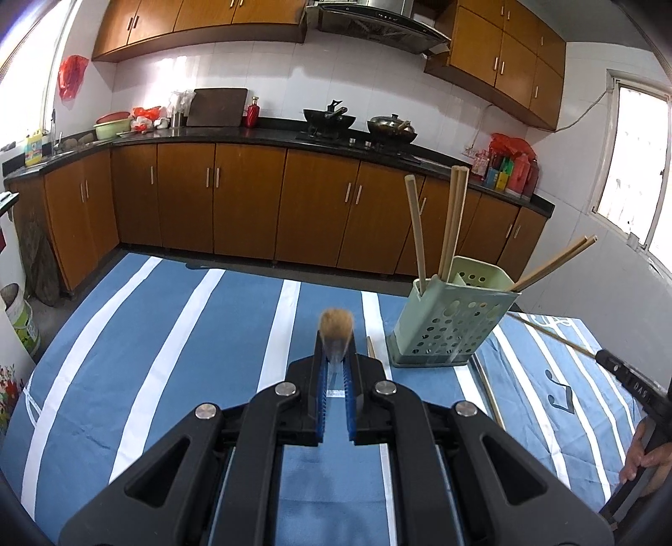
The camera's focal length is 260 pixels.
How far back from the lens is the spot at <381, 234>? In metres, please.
Approx. 1.508 m.
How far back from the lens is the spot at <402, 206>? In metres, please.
Approx. 1.412 m.
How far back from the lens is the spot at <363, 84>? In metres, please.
Approx. 1.466 m.
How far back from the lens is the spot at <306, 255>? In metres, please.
Approx. 1.549 m.
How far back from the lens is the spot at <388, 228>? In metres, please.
Approx. 1.491 m.
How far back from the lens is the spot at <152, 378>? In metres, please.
Approx. 0.221 m.
